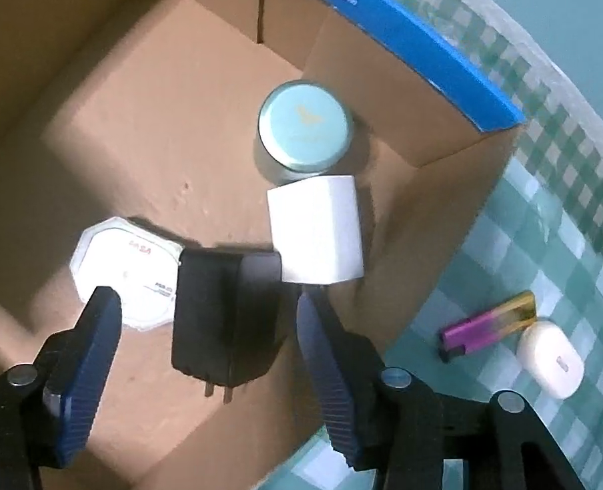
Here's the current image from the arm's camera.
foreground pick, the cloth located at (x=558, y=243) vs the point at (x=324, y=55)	The point at (x=324, y=55).
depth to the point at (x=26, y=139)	210 mm.
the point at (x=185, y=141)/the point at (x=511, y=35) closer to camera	The point at (x=185, y=141).
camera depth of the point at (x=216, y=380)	184 mm.
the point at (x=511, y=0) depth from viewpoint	546 mm.
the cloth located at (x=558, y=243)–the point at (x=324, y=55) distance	220 mm.
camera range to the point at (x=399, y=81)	175 mm.
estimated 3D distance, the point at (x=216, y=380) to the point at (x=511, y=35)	731 mm.
